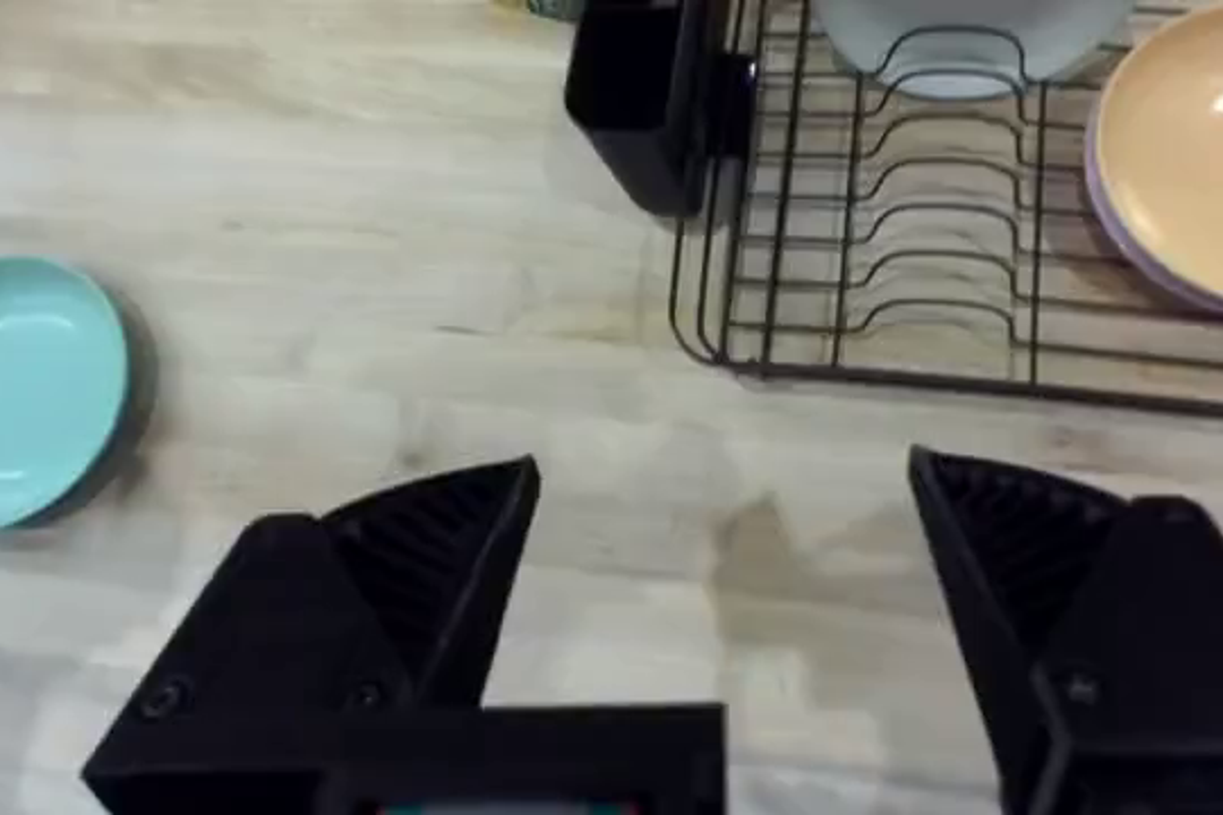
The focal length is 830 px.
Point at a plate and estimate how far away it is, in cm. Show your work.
Location: (44, 390)
Edge pixels: (53, 263), (53, 501)
Size in pixels = 501 - 263 = 238 px
Actual size ~ 15.3 cm
Distance from the camera = focal length * actual size / size in pixels = 830 * 15.3 / 238 = 53.4 cm
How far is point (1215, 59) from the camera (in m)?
0.457
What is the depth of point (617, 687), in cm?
46.6
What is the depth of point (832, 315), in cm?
49.5
